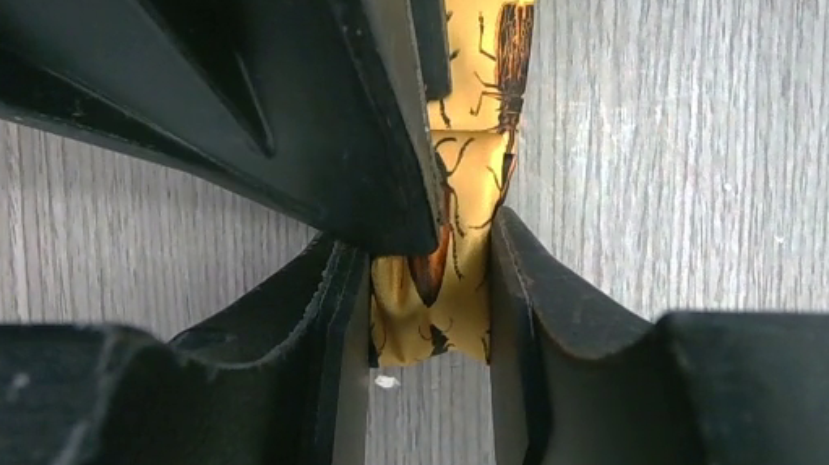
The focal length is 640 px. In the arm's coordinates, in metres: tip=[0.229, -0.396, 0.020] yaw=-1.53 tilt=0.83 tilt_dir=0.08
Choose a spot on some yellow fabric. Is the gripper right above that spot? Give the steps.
Yellow fabric: at (430, 302)
Spot straight below the gripper: (430, 220)
Offset right in the picture ≈ 0.001 m
Offset up in the picture ≈ -0.012 m
Picture right, in the arm's axes = (cos(yaw), sin(yaw)) = (cos(-1.53), sin(-1.53)) = (0.041, -0.999)
Picture up, in the arm's axes = (-sin(yaw), cos(yaw)) = (0.999, 0.041)
Move = offset right · picture right + offset up · picture up = 0.001 · (0.041, -0.999) + (-0.012) · (0.999, 0.041) = (-0.012, -0.001) m
New position = tip + move = (0.229, -0.396) + (-0.012, -0.001) = (0.217, -0.397) m
Length of the move = √((-0.012)² + (-0.001)²) = 0.012 m
Lined up (within 0.02 m)? 0.012 < 0.02, so yes
